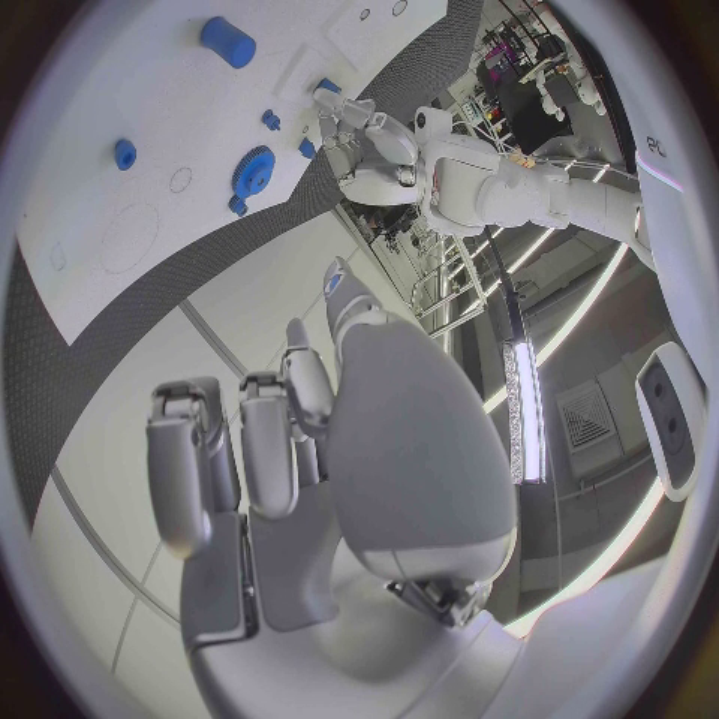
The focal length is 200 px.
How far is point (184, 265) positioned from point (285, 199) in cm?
23.3

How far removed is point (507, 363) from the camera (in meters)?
0.573

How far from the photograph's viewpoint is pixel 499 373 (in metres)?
2.347

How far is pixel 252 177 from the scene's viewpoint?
195 mm

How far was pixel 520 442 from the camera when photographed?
1.569ft

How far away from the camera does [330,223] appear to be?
1.147 metres

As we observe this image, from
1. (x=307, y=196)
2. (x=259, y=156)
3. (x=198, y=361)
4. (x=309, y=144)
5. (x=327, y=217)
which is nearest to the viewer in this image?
(x=259, y=156)

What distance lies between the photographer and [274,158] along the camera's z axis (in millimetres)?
208

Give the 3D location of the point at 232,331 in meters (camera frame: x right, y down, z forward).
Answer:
(-0.470, -0.086, 0.714)

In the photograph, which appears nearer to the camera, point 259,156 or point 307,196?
point 259,156

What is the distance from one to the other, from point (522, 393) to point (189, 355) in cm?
112.8

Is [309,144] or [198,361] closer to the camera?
[309,144]

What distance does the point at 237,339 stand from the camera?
724 mm

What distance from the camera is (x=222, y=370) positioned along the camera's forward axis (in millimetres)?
665

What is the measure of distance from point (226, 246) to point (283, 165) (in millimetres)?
166

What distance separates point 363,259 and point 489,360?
2346mm

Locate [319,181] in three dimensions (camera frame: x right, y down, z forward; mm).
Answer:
(-83, -357, 433)

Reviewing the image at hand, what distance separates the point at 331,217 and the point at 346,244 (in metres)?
0.171

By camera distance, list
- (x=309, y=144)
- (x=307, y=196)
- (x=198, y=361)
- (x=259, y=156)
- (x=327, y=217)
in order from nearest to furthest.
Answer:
(x=259, y=156) → (x=309, y=144) → (x=307, y=196) → (x=198, y=361) → (x=327, y=217)

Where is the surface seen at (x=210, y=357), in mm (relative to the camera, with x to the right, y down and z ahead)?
(-521, -6, 638)

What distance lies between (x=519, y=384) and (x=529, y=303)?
3.412m

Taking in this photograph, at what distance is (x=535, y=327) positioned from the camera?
239.6cm

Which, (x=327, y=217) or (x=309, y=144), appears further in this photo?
(x=327, y=217)
